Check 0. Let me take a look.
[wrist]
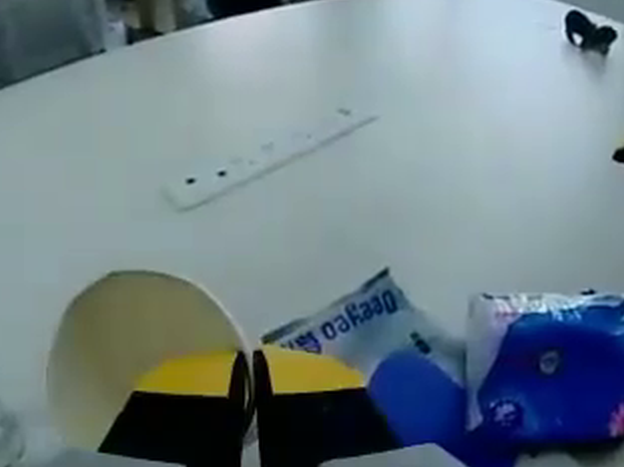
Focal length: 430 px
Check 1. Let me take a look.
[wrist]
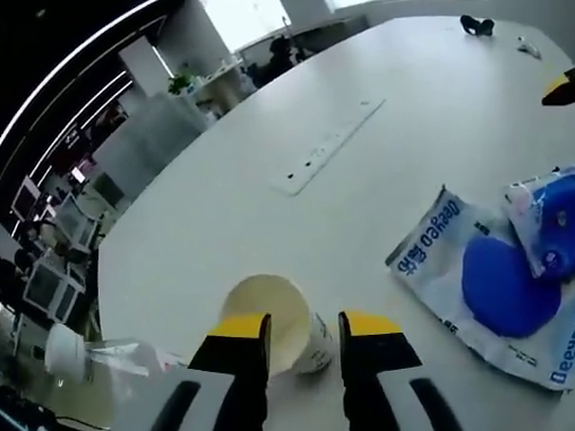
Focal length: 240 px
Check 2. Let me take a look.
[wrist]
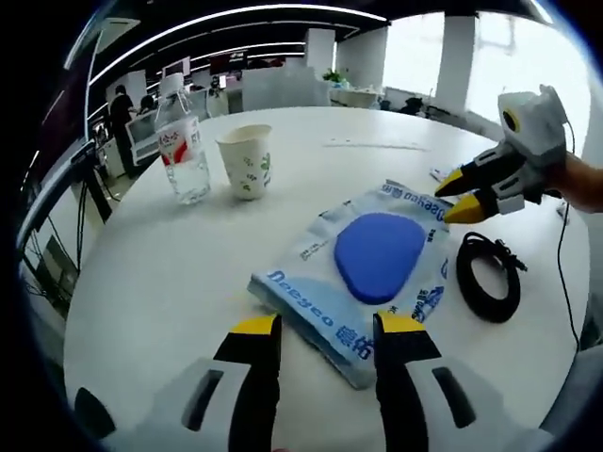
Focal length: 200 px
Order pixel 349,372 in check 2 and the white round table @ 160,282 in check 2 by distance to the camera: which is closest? Pixel 349,372 in check 2 is nearer the lens.
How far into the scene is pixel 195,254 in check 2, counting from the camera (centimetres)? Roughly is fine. Somewhere near 17 cm.
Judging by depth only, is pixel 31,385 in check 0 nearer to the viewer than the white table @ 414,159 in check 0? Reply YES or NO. YES
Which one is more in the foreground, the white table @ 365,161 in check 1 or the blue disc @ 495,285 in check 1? That would be the blue disc.
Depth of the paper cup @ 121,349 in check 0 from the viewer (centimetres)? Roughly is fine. Around 13 cm.
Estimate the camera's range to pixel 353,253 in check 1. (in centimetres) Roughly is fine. 23 cm.
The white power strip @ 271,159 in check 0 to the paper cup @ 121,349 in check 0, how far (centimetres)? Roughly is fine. It's about 34 cm.
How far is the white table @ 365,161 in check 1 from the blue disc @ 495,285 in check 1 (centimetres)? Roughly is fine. It comes to 23 cm.
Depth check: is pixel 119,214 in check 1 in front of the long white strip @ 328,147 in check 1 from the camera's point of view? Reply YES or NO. NO
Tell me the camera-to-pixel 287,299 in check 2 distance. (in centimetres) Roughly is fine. Estimated at 13 cm.
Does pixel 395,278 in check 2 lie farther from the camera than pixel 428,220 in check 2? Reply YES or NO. NO
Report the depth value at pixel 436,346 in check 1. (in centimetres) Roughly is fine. It's about 14 cm away.
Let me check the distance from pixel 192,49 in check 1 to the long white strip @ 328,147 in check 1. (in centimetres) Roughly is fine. Close to 540 cm.
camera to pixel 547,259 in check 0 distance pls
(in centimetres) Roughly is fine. About 34 cm from the camera.
